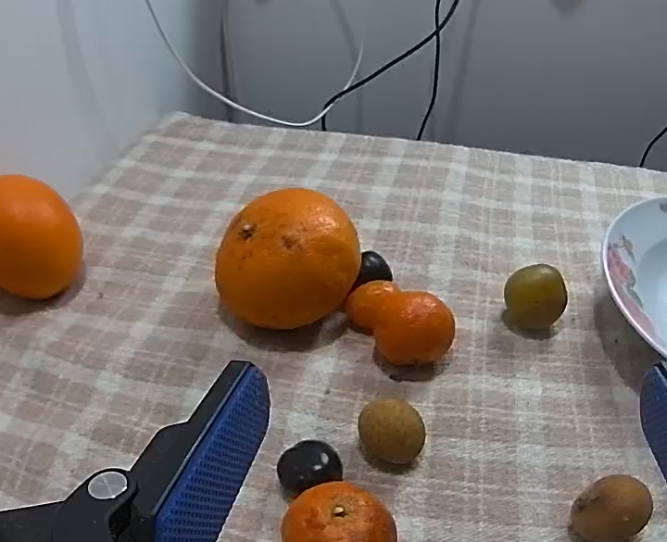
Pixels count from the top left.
The spot at pixel column 584, row 96 is how far from the camera? Use inches. A rough figure will do. Reply in plain English.
Answer:
The range from the camera to the spot at pixel column 584, row 96 is 21 in.
Check the photo: how much farther is the spot at pixel column 272, row 162 than the spot at pixel column 269, row 538? Use inches. A rough figure will do. Reply in plain English.
Answer:
The front-to-back separation from the spot at pixel column 269, row 538 back to the spot at pixel column 272, row 162 is 9 in.
What is the distance between the camera and the spot at pixel column 504, row 296? Use inches. A rough figure will do. Reply in plain English.
Answer:
The image puts the spot at pixel column 504, row 296 at a depth of 11 in.
What's the depth of the spot at pixel column 10, row 90 in this frame? Use inches. A rough figure will do. Reply in plain English.
Answer:
Seen from the camera, the spot at pixel column 10, row 90 lies at a depth of 12 in.
When you look at this picture and think about how far things are from the camera, which would you say is nearer, the spot at pixel column 468, row 163 or the spot at pixel column 127, row 249? Reply in plain English.
Answer:
Between the spot at pixel column 468, row 163 and the spot at pixel column 127, row 249, the one more in the foreground is the spot at pixel column 127, row 249.
